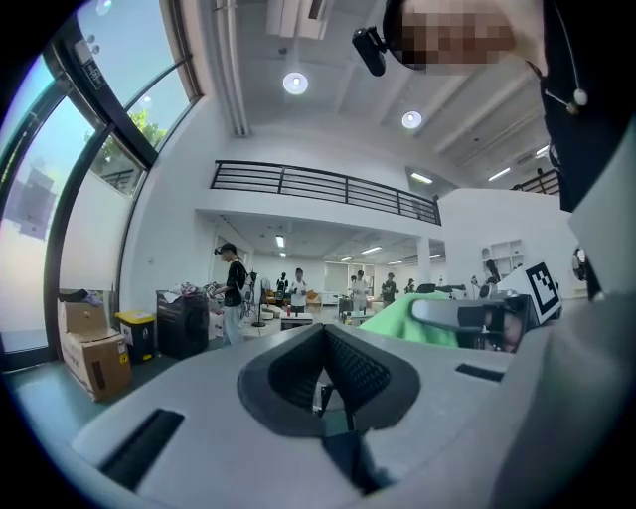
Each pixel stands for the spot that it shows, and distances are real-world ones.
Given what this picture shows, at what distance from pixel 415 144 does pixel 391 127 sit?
1013 millimetres

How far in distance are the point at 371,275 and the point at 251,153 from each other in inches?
232.01

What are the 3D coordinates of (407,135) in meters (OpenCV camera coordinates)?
(2.869, -3.808, 3.740)

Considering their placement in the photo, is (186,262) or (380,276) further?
(380,276)

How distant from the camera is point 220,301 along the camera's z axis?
2.84m

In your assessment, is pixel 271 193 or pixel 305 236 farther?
pixel 305 236

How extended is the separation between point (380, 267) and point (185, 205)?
6594mm

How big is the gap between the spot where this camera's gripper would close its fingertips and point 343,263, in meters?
6.17

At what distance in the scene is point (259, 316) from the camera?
3.77m

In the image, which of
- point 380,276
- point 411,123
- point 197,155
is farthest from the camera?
point 380,276

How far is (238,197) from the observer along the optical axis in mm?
2571

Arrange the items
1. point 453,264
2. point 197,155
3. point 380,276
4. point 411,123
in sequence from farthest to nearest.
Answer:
point 380,276
point 453,264
point 411,123
point 197,155

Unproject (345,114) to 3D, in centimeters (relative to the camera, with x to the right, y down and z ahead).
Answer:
(72.7, -393.5, 336.7)

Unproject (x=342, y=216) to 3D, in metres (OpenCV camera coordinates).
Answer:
(0.442, -0.710, 2.886)

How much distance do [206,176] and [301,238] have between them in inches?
119.18

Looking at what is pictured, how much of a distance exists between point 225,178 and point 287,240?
8.784 ft

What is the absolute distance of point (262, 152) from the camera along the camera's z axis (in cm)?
303.0

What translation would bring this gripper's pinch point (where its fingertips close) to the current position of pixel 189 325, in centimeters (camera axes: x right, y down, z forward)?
(-157.6, 83.0, 124.7)

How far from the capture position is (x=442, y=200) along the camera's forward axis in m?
3.53

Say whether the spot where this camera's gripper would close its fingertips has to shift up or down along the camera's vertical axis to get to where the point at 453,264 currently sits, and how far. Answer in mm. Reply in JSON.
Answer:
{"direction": "down", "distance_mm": 280}

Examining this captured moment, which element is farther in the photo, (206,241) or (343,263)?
(343,263)

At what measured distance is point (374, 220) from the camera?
301.7cm

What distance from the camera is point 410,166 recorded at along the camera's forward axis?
386.9 cm

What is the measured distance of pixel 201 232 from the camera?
2663mm

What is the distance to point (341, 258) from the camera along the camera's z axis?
609.9 cm

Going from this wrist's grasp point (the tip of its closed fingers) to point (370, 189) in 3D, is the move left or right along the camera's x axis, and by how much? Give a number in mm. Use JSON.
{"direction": "right", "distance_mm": 1193}

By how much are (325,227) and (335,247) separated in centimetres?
176.5
